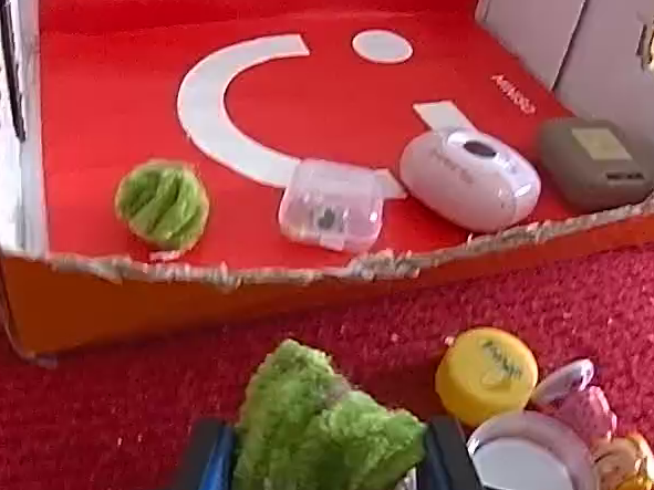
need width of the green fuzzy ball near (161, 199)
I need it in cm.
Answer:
about 3.0 centimetres
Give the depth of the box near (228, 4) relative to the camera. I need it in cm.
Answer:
about 33.6 centimetres
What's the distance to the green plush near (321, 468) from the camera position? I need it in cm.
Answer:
about 10.5 centimetres
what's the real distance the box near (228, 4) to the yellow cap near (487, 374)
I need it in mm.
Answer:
about 241 millimetres
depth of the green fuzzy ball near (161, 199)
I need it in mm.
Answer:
about 201 millimetres
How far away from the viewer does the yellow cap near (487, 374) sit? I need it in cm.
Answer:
about 19.5 centimetres
